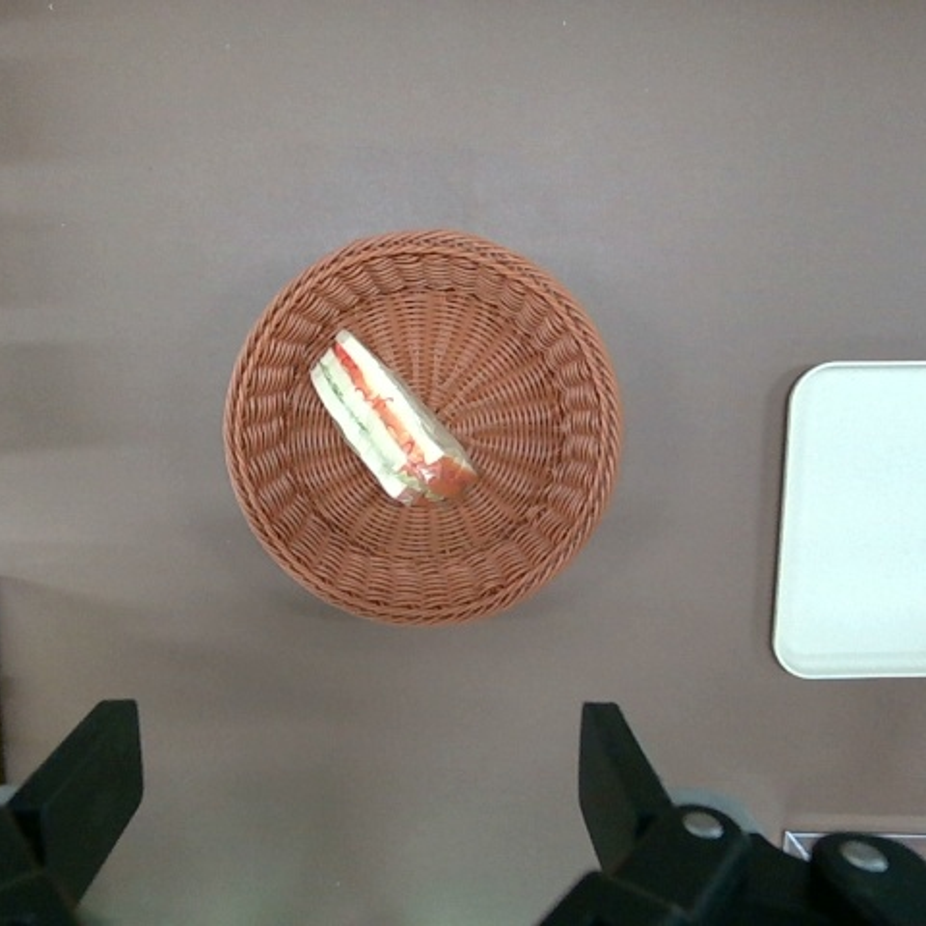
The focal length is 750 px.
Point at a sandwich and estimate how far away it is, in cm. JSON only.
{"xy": [388, 419], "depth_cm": 50.4}
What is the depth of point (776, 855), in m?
0.106
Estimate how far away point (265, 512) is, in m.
0.570
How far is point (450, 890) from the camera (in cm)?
67.3
